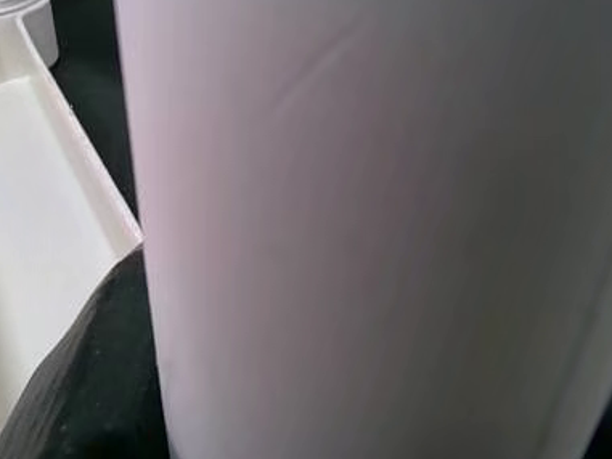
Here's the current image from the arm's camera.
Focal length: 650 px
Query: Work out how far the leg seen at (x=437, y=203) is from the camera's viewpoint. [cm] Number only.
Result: 5.0
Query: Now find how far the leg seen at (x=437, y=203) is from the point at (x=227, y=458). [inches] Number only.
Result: 1.1
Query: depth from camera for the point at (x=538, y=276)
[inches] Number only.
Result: 2.1
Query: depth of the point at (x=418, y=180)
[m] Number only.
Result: 0.049
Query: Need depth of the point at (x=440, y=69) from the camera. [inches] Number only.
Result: 1.8
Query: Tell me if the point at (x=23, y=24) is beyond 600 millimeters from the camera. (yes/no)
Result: No.
